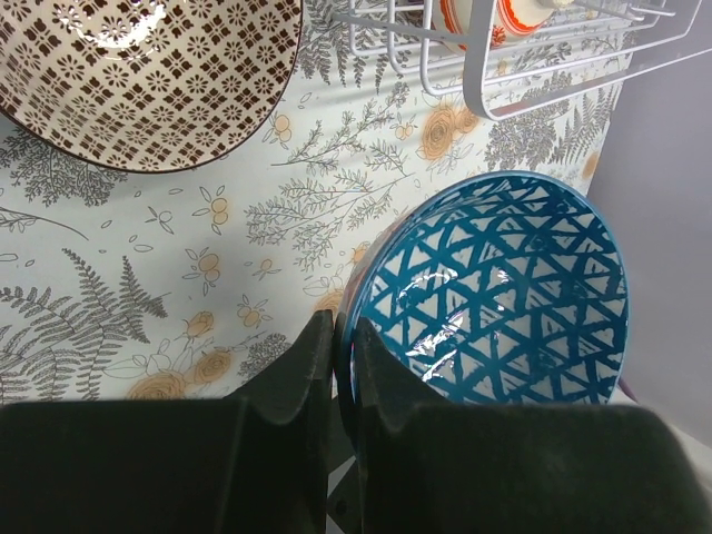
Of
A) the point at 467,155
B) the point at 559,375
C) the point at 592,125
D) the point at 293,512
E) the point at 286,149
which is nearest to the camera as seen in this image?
the point at 293,512

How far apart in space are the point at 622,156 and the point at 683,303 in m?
0.235

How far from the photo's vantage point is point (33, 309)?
211 mm

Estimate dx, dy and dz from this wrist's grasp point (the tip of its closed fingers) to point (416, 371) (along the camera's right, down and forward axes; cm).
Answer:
(3.0, 2.3, 3.1)

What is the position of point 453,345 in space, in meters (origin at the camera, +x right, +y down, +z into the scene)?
(0.045, 0.032, 0.186)

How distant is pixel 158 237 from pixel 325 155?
118mm

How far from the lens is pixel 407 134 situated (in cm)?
33.2

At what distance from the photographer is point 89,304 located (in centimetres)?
22.8

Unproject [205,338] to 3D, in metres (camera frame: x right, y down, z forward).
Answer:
(-0.095, 0.045, 0.290)

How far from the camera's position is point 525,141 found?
457 millimetres

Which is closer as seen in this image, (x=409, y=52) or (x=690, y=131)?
(x=409, y=52)

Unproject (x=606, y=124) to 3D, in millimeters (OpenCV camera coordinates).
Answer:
(349, -198, 580)

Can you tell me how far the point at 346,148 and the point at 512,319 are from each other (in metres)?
0.170

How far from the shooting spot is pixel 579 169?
1.915 feet

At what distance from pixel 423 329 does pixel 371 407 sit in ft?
0.366

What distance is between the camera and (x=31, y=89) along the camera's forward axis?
14.3cm

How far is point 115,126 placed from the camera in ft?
0.547

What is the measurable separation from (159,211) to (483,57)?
0.174 metres

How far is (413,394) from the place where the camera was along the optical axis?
0.080 m

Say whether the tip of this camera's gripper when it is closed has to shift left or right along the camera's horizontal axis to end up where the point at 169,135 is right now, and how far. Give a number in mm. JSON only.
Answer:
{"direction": "left", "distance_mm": 70}

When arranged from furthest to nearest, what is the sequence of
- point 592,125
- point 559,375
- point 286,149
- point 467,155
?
1. point 592,125
2. point 467,155
3. point 286,149
4. point 559,375

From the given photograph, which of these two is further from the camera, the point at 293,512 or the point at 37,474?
the point at 293,512

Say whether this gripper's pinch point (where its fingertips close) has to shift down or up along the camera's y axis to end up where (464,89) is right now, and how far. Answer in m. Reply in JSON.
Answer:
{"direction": "up", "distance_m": 0.094}

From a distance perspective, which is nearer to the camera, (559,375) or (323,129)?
(559,375)

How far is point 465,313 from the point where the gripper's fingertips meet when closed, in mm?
64

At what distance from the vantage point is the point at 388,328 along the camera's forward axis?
17.2 centimetres

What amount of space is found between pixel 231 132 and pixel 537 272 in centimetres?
13.8
